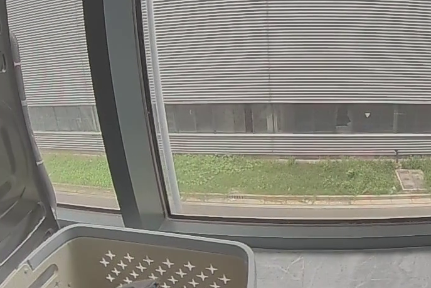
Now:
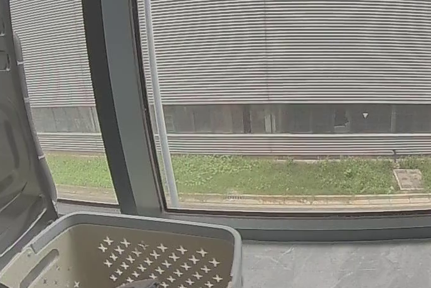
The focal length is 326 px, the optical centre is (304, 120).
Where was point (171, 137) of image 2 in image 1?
[173, 136]
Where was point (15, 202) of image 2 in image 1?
[14, 208]
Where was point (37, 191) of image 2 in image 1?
[36, 197]
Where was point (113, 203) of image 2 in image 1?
[114, 207]
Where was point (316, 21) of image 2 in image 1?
[328, 21]
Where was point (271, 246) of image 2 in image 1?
[279, 254]
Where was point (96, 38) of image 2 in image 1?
[96, 38]
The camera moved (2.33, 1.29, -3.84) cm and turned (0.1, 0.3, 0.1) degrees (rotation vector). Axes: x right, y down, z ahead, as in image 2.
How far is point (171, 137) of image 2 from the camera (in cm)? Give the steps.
In image 1: (173, 136)
Lens distortion: too large to triangulate
Depth by eye ≈ 97.9 cm
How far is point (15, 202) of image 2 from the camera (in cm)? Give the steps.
In image 1: (14, 208)
Lens distortion: too large to triangulate
Depth by eye ≈ 60.2 cm
